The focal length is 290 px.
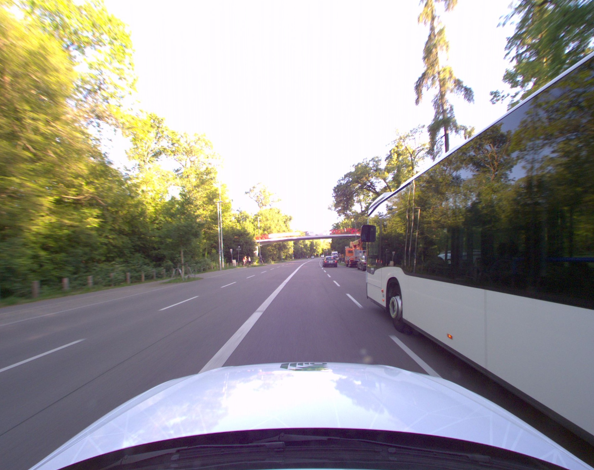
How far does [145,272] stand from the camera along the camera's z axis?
21.5 metres

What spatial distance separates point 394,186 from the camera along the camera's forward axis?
250 inches

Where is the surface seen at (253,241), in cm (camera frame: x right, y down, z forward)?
(-861, 146, 5815)

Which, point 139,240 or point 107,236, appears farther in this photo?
point 139,240

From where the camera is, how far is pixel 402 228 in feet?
19.7

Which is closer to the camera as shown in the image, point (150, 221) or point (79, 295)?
point (79, 295)

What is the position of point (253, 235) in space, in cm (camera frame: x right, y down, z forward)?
(-935, 21, 6297)

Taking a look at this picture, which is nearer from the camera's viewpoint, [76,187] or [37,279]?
[37,279]

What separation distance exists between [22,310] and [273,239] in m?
55.6

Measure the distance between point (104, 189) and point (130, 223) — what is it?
7.02m

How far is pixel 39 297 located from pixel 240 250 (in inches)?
1762

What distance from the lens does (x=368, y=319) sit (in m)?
6.58

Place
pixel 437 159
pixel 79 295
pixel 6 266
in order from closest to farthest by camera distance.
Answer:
1. pixel 437 159
2. pixel 6 266
3. pixel 79 295

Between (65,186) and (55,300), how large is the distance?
10.8 metres

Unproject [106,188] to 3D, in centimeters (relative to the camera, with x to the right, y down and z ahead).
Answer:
(-1230, -288, 1893)

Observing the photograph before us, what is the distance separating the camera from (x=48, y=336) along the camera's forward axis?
18.7 ft

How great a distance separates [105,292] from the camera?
1428 cm

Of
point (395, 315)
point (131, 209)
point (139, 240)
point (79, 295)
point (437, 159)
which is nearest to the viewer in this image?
point (437, 159)

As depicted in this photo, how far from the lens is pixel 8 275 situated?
40.9 feet

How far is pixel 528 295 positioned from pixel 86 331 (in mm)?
7571

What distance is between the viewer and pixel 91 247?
17.1m

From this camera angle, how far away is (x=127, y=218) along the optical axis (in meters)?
23.8

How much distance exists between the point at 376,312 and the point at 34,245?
16.9m
